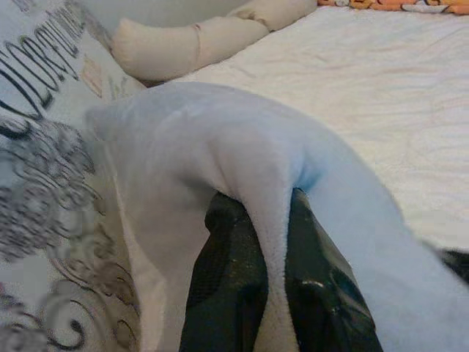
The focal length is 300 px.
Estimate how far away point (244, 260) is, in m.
0.063
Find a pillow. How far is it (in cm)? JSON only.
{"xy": [150, 53], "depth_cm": 89.4}
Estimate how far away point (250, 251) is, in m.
0.065
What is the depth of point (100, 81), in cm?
48.8
